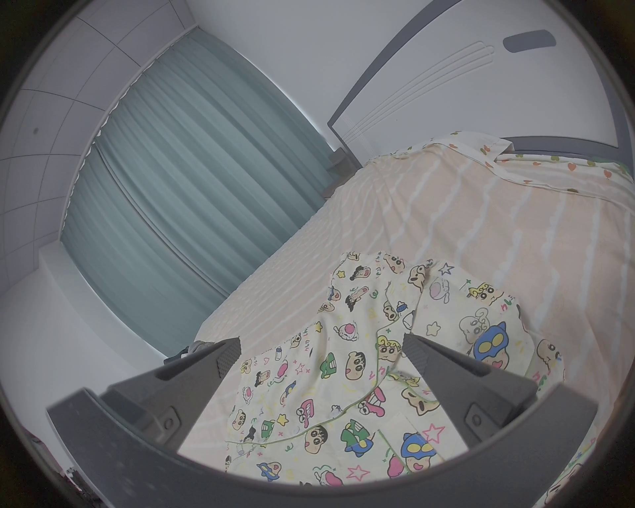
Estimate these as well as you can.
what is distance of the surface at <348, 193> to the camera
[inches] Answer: From the lens, the surface at <348, 193> is about 28.0 in away.
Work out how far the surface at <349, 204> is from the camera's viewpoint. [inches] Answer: The image puts the surface at <349, 204> at a depth of 26.6 in.
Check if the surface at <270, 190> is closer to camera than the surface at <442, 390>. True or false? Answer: false
